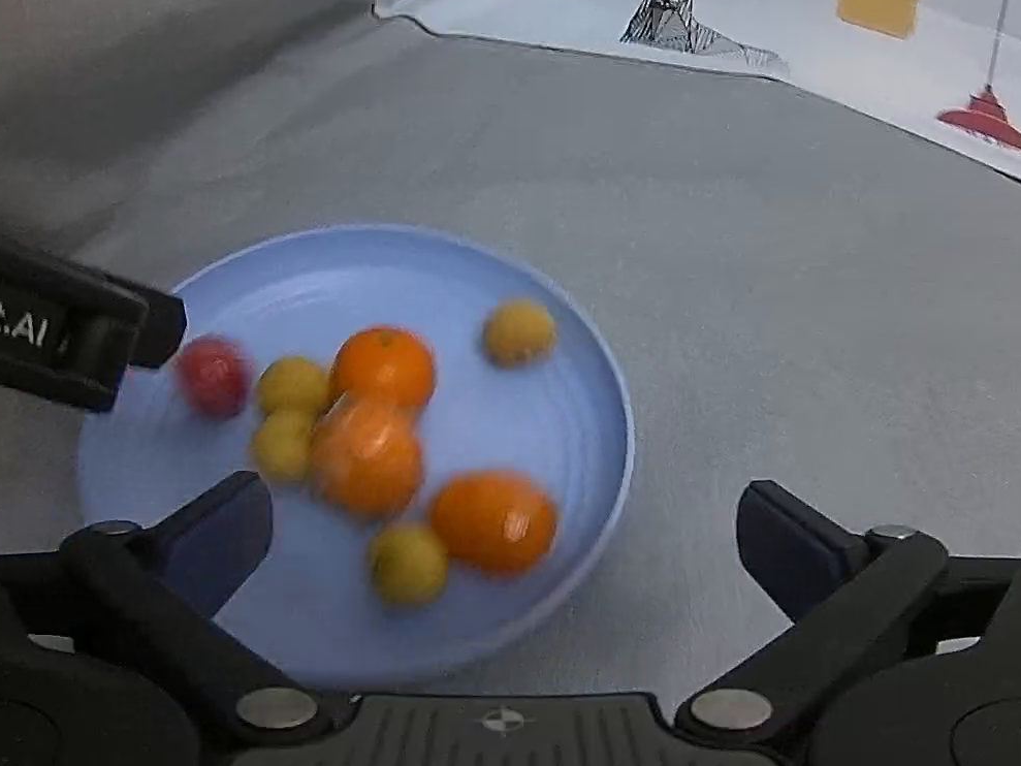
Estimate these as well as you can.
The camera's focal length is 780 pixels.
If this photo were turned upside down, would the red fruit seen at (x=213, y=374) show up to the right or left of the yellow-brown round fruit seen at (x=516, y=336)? right
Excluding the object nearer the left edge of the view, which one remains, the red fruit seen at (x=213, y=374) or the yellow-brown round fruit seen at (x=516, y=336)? the yellow-brown round fruit
